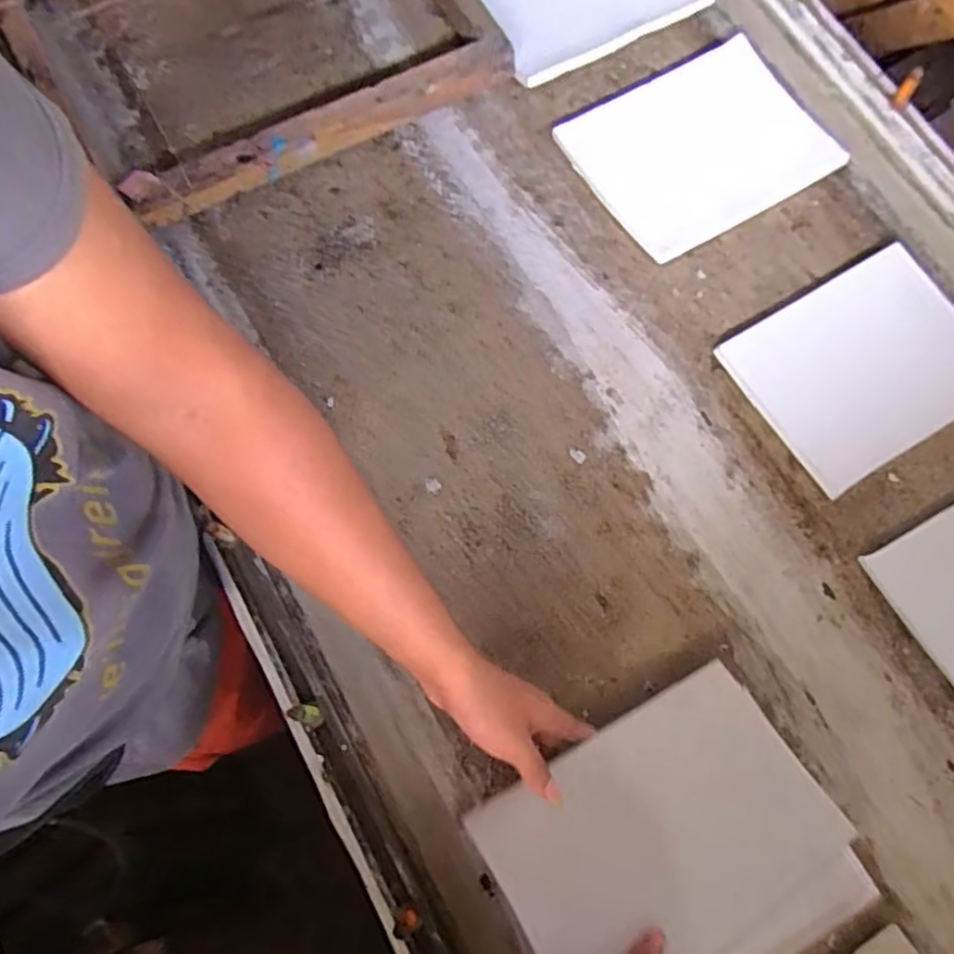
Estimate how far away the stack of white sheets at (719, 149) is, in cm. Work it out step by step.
Edge pixels: (598, 200), (790, 97)
Physical span ≈ 26.4 cm
Span in pixels = sqrt((790 - 598)^2 + (200 - 97)^2) = 218 px
Focal length ≈ 660 px
Depth = focal length * physical span / span in pixels = 660 * 26.4 / 218 = 79.9 cm
